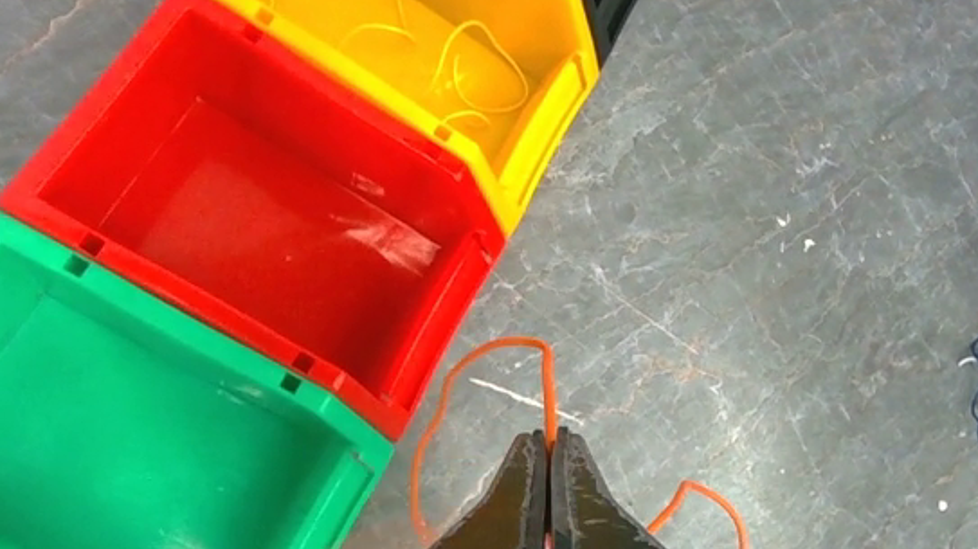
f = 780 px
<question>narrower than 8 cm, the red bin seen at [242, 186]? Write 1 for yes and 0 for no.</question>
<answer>0</answer>
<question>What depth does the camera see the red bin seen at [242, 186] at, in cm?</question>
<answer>The camera is 39.0 cm from the red bin seen at [242, 186].</answer>
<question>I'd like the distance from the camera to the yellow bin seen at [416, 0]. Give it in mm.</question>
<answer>It's about 440 mm away.</answer>
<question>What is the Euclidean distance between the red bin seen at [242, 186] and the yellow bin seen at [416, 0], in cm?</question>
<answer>They're about 14.9 cm apart.</answer>
